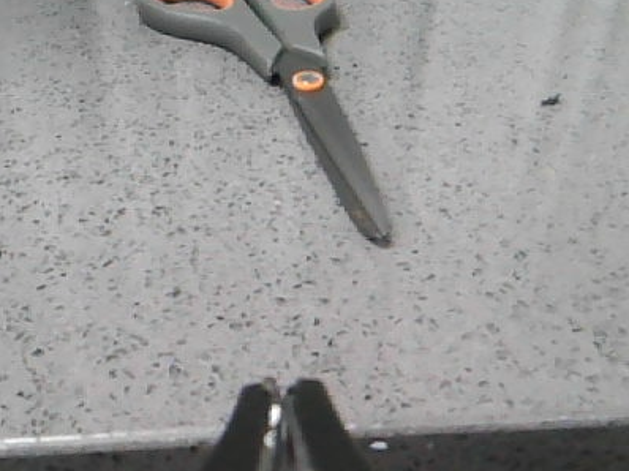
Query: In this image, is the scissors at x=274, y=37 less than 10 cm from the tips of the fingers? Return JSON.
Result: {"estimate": false}
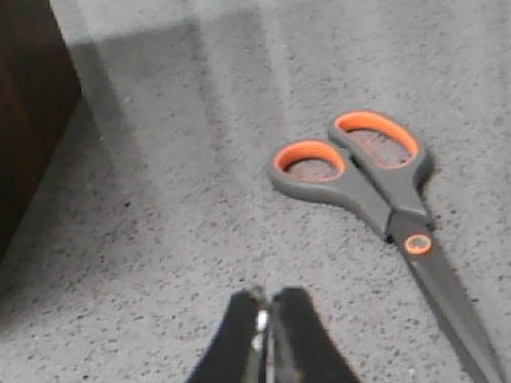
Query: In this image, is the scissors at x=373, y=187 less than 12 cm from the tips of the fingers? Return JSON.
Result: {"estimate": false}
